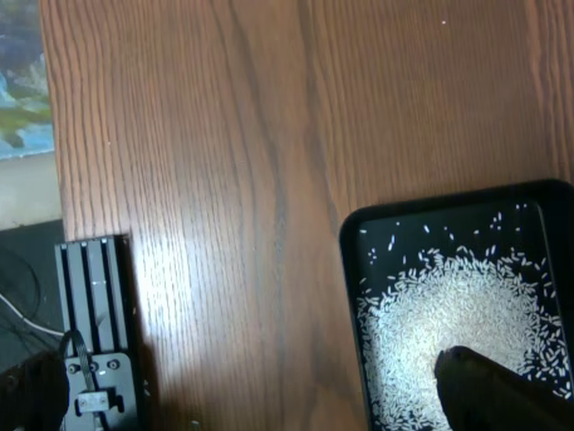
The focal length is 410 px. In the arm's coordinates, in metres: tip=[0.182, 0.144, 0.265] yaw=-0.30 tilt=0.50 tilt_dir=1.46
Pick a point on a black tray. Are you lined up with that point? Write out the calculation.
Black tray: at (560, 240)
Where the gripper would land: (278, 275)
Error right in the picture: about 0.230 m
Error up in the picture: about 0.035 m
Picture right, in the arm's axes = (cos(yaw), sin(yaw)) = (cos(-0.30), sin(-0.30)) = (0.955, -0.296)
Picture up, in the arm's axes = (-sin(yaw), cos(yaw)) = (0.296, 0.955)
Move = error right * picture right + error up * picture up = 0.230 * (0.955, -0.296) + 0.035 * (0.296, 0.955) = (0.230, -0.035) m
Goal = tip + move = (0.182, 0.144) + (0.230, -0.035) = (0.412, 0.109) m
Distance to move = sqrt(0.230^2 + (-0.035)^2) = 0.233 m
Lined up (within 0.02 m)? 0.233 >= 0.02, so no
